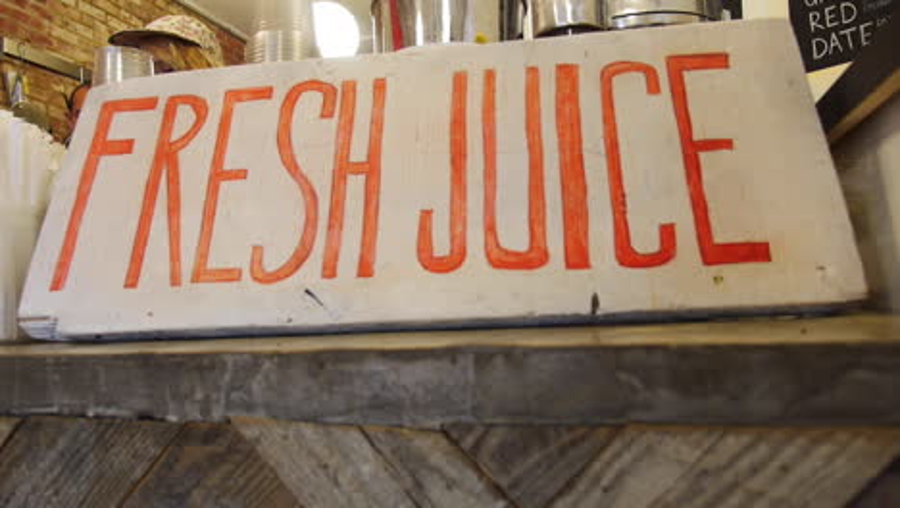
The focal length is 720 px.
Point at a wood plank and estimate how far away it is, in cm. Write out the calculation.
Position in the image: (418, 181)
Edge pixels: (43, 233), (827, 164)
Span in the image = sqrt((827 - 43)^2 + (233 - 164)^2) = 787 px
True span: about 95.0 cm
Depth = focal length * true span / span in the image = 720 * 95.0 / 787 = 86.9 cm
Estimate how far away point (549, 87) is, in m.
0.940
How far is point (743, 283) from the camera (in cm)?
78.5
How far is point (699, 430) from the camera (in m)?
0.633
